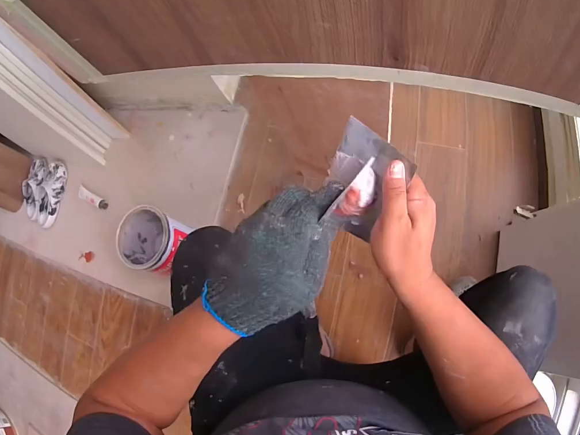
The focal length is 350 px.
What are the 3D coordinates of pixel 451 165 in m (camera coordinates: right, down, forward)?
(0.445, -0.142, 0.896)

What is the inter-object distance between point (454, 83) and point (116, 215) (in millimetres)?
1068

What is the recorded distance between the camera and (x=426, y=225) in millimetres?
319

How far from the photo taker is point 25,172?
121.8 centimetres

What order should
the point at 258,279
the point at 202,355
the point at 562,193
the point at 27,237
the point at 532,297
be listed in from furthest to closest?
1. the point at 27,237
2. the point at 562,193
3. the point at 532,297
4. the point at 202,355
5. the point at 258,279

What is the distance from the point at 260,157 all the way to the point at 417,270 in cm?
76.0

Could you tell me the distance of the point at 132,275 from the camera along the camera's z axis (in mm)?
1020

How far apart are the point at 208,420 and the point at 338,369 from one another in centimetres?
21.5

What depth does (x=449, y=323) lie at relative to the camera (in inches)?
12.68

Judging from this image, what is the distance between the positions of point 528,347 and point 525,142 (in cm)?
74.0

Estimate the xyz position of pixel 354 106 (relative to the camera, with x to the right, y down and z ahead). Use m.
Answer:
(0.102, -0.175, 0.533)

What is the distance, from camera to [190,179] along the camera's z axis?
3.441 ft

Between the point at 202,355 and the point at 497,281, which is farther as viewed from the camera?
the point at 497,281

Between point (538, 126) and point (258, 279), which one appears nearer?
point (258, 279)

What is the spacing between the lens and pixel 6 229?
3.993 feet

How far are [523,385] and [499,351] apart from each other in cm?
5.3

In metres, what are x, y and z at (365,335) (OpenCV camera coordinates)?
(0.191, 0.297, 0.841)

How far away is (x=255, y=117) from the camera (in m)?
1.06

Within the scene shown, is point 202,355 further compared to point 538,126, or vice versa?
point 538,126

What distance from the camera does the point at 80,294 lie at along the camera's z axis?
1.05 m

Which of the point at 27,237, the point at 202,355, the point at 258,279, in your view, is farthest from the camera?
the point at 27,237

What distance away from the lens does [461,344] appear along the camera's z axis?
317 mm

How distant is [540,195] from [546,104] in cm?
66.1
